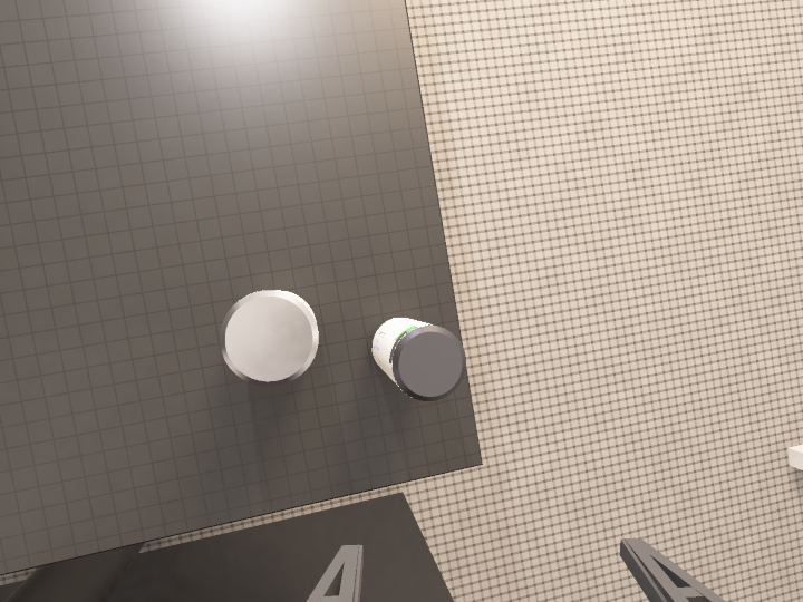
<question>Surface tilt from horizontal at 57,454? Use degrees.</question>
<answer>0</answer>
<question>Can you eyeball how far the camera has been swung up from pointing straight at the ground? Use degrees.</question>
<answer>9</answer>
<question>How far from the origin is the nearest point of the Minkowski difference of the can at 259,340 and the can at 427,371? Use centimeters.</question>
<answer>5.1</answer>
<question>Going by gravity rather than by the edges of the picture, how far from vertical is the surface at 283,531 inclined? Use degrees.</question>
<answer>0</answer>
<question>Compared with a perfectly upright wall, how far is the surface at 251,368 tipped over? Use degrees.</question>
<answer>90</answer>
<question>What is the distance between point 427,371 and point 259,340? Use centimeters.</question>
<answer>11.6</answer>
